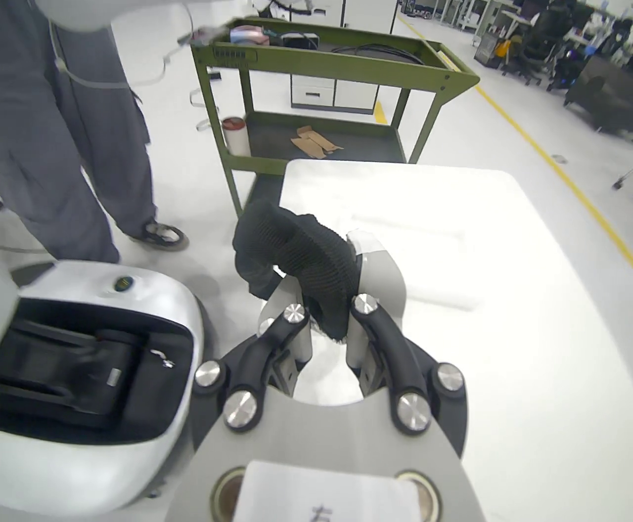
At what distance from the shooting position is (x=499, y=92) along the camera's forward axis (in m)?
2.79

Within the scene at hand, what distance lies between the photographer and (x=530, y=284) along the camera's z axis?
1.383ft

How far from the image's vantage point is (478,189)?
563 mm

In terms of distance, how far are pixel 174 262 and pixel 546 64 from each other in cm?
491.6

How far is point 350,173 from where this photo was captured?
22.47 inches

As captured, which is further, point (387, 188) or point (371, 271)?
point (387, 188)

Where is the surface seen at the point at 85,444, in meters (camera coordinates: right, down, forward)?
(-0.490, 0.395, 0.429)

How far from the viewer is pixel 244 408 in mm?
59

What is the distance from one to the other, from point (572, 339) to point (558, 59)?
15.223 feet

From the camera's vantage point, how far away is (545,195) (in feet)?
5.66

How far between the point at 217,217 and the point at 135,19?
470.5 centimetres

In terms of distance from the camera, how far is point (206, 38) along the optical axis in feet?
1.85

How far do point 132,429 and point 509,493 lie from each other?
2.423ft

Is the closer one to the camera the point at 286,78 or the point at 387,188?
the point at 387,188

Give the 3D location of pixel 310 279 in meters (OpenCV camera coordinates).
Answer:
(-0.003, 0.010, 0.096)

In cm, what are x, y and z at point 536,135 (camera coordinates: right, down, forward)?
(222.8, -122.4, 227.1)

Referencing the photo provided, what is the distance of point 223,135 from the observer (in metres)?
0.76

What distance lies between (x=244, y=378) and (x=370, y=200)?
0.50 meters

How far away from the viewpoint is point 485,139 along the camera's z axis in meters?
2.09

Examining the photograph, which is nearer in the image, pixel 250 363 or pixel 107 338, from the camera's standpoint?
pixel 250 363

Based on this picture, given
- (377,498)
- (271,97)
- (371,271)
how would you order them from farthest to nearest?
(271,97)
(371,271)
(377,498)

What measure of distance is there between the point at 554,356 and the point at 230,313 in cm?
100.7

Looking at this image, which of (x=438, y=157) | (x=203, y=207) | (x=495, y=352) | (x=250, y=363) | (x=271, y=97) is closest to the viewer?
(x=250, y=363)
